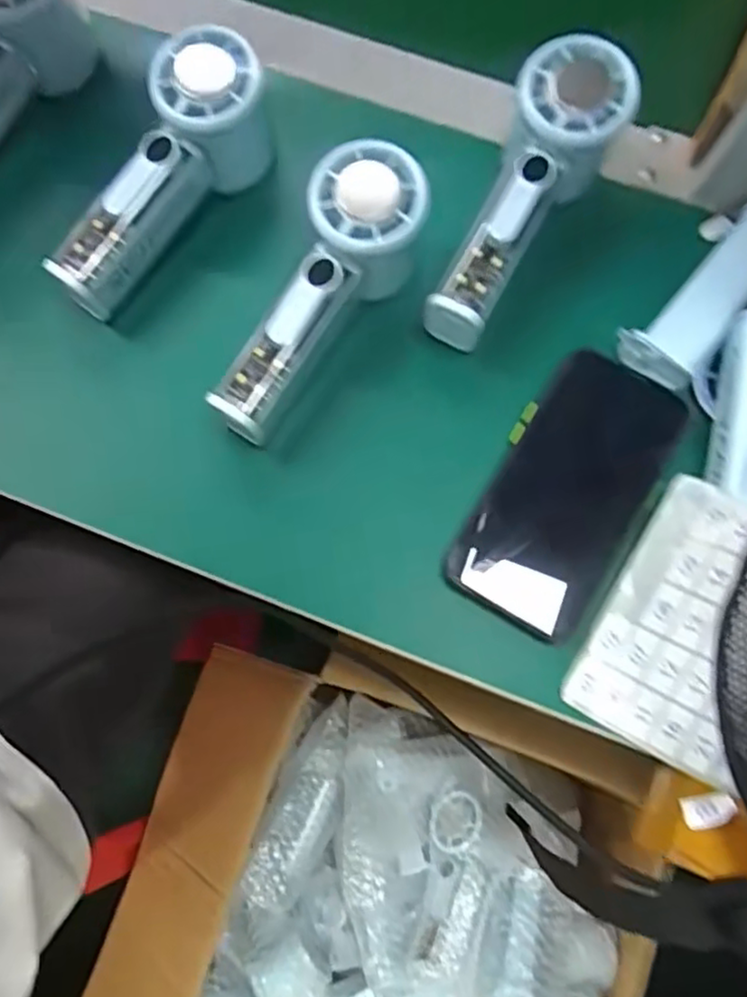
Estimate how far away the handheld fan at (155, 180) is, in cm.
36.6
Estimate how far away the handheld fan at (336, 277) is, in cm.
34.5
